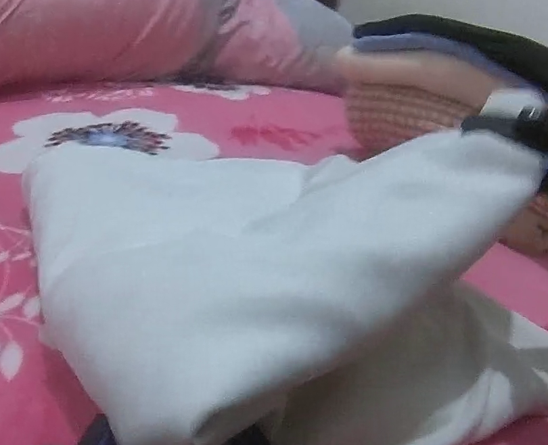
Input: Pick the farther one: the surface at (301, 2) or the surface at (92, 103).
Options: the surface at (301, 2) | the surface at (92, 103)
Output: the surface at (301, 2)
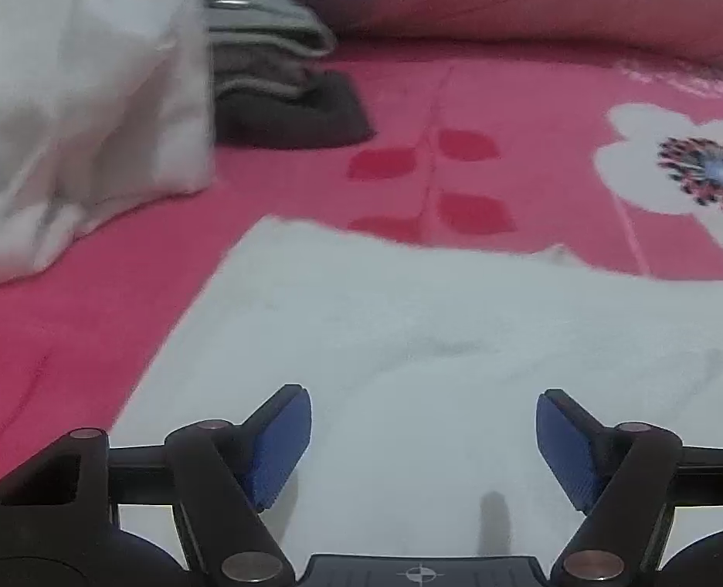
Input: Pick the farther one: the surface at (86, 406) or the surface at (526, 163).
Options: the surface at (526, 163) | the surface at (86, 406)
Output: the surface at (526, 163)
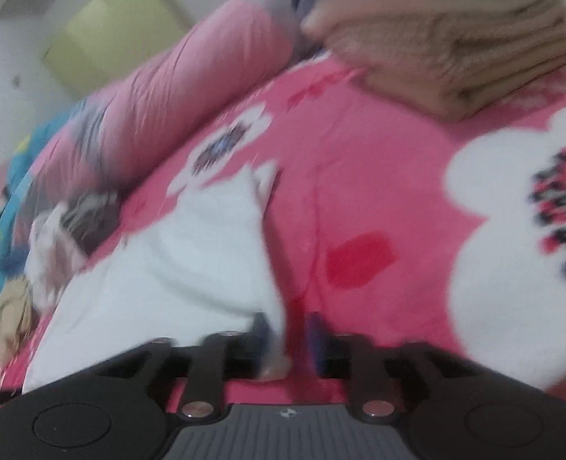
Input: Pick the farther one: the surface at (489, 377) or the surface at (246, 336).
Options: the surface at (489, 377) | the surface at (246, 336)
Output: the surface at (246, 336)
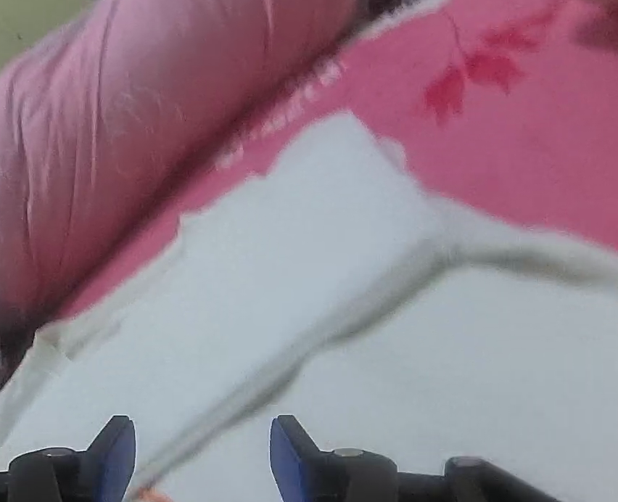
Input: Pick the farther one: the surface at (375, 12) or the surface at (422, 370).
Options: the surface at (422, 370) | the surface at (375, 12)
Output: the surface at (375, 12)
